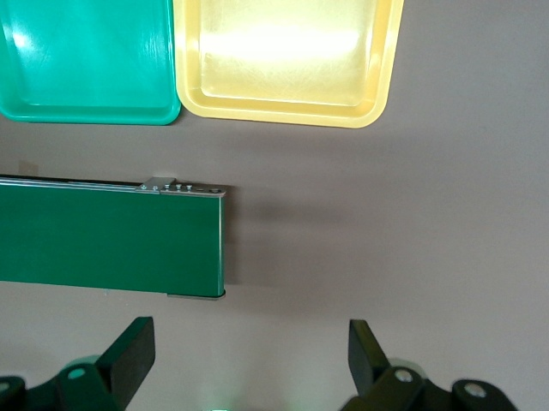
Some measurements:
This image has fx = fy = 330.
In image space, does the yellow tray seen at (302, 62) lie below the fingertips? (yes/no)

No

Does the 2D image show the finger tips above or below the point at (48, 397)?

Above

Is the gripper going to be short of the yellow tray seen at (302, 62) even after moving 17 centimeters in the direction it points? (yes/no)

Yes

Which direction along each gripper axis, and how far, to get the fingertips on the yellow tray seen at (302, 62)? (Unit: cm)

Right 4.7 centimeters, up 21.4 centimeters, forward 28.7 centimeters

